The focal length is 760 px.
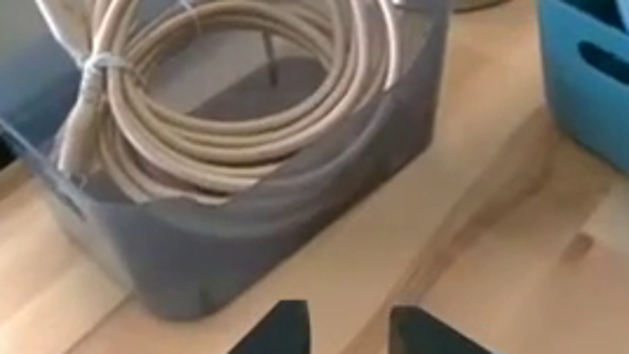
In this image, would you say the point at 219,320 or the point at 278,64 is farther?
the point at 278,64

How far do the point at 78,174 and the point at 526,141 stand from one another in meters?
0.221

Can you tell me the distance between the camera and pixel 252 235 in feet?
1.048

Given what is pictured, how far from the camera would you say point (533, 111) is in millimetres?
410

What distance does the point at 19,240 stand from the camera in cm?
38.3

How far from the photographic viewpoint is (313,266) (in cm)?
34.6

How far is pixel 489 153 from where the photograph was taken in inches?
15.34

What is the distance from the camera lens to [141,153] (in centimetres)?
33.5

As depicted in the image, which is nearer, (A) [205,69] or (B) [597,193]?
(B) [597,193]

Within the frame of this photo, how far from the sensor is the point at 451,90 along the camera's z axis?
431 millimetres

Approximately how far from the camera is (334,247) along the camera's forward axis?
13.89 inches

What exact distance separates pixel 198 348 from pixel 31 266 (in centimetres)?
10.5

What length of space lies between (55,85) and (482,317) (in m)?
0.230

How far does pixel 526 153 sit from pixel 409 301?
0.363 ft

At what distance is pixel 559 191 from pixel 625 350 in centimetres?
9.1

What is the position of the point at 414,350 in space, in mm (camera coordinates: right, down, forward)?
(12, 20, 89)

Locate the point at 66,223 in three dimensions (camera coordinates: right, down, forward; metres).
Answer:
(-0.117, 0.022, 0.354)

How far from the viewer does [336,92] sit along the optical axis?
1.196 ft

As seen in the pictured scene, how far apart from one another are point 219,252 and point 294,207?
0.041 meters

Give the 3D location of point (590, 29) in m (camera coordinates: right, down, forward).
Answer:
(0.115, -0.062, 0.325)

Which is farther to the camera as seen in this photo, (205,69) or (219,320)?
(205,69)
